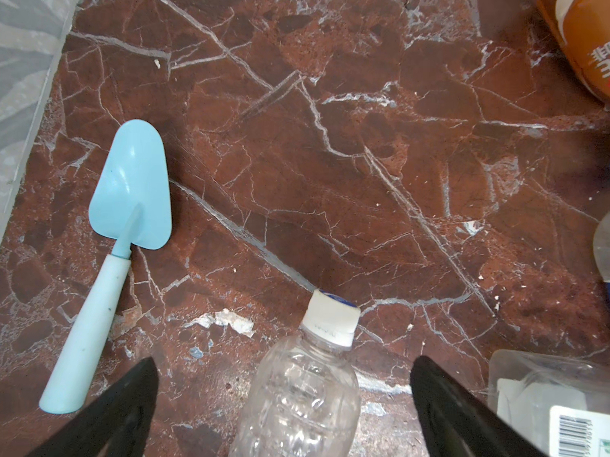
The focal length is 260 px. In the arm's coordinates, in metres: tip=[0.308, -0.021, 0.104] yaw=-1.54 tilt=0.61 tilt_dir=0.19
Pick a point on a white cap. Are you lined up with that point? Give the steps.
White cap: pixel (332, 320)
Where the gripper would land if lowered vertically: (296, 319)
Offset right in the picture ≈ 0.022 m
Offset up in the picture ≈ 0.009 m
Picture right, in the arm's axes = (cos(yaw), sin(yaw)) = (cos(-1.54), sin(-1.54)) = (0.031, -1.000)
Picture up, in the arm's axes = (-sin(yaw), cos(yaw)) = (1.000, 0.031)
Move = offset right × picture right + offset up × picture up = 0.022 × (0.031, -1.000) + 0.009 × (1.000, 0.031) = (0.010, -0.022) m
New position = tip + move = (0.308, -0.021) + (0.010, -0.022) = (0.318, -0.043) m
Distance to move = √(0.010² + (-0.022)²) = 0.024 m
Lined up (within 0.02 m)? 0.024 ≥ 0.02, so no
